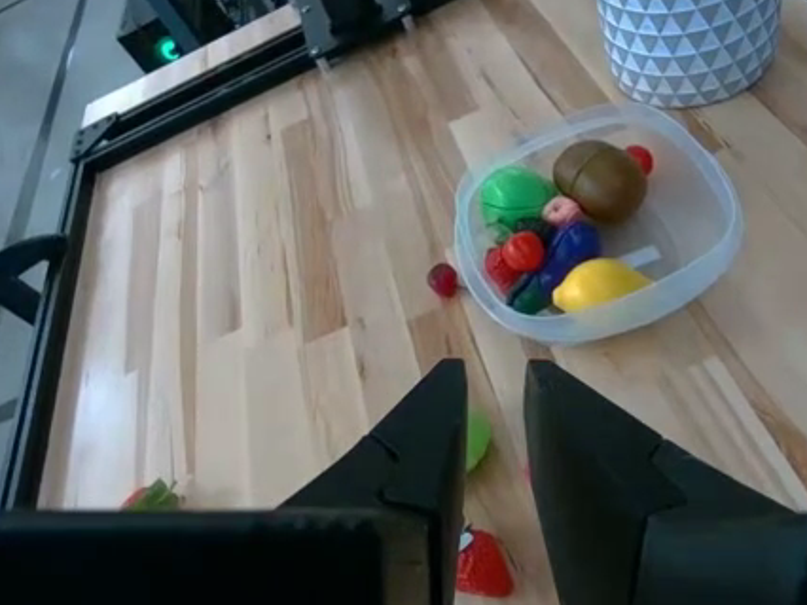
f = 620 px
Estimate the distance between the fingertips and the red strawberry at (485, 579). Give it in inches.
9.4 in

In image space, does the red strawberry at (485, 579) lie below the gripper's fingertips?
yes

